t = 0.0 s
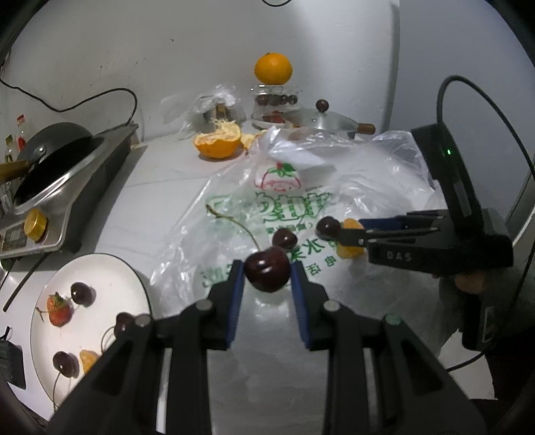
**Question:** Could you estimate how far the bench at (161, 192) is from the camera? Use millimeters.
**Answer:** From the lens, the bench at (161, 192) is about 308 mm away.

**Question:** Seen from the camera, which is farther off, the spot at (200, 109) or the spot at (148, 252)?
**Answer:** Of the spot at (200, 109) and the spot at (148, 252), the one farther from the camera is the spot at (200, 109).

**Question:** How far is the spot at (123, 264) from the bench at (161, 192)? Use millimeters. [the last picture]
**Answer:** distance from the spot at (123, 264) to the bench at (161, 192) is roughly 175 mm

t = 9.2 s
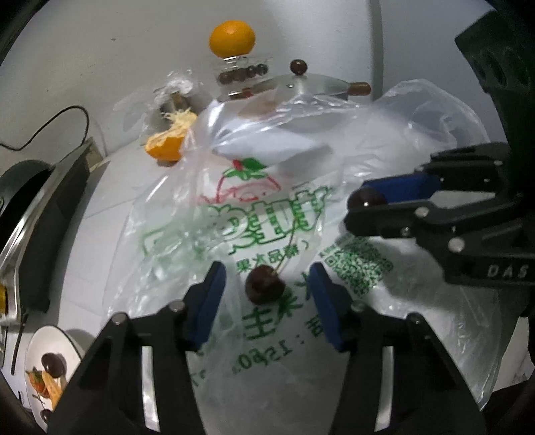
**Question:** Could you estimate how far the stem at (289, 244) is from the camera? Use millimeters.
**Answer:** Seen from the camera, the stem at (289, 244) lies at a depth of 163 mm.

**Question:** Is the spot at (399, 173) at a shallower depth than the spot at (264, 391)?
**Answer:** No.

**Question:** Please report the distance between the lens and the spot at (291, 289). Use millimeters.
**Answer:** The depth at the spot at (291, 289) is 137 mm.

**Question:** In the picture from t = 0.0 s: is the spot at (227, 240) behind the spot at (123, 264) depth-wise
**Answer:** Yes.

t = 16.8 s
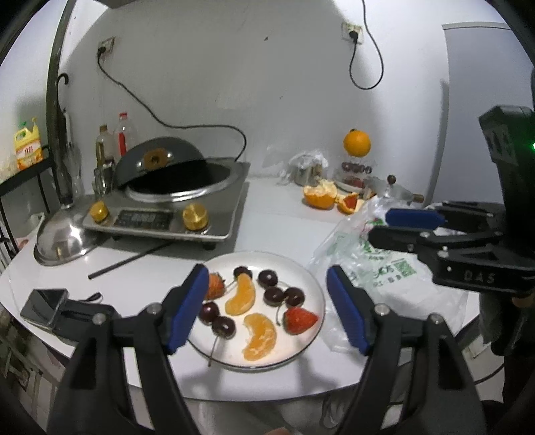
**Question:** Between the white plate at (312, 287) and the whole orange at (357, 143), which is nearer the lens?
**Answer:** For the whole orange at (357, 143) versus the white plate at (312, 287), closer to the camera is the white plate.

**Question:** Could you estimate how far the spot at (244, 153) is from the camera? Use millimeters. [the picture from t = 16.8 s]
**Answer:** From where the picture was taken, the spot at (244, 153) is about 717 mm away.

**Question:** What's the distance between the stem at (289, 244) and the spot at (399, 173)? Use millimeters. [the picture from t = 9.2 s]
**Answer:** From the stem at (289, 244) to the spot at (399, 173) it is 113 mm.

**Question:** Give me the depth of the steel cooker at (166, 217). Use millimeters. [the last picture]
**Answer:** Looking through the camera, the steel cooker at (166, 217) is about 320 mm away.

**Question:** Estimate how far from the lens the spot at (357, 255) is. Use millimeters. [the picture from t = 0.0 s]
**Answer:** The spot at (357, 255) is at a depth of 212 mm.

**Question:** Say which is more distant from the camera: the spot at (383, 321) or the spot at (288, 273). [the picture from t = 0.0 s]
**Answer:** Between the spot at (383, 321) and the spot at (288, 273), the one lying at greater depth is the spot at (288, 273).

